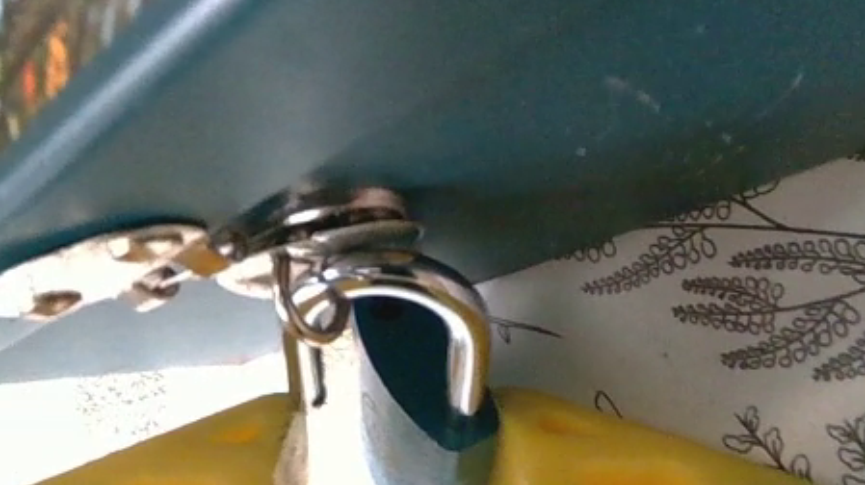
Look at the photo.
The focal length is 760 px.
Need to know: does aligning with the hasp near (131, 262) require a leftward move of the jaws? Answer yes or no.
yes
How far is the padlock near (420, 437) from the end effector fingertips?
approx. 11 mm
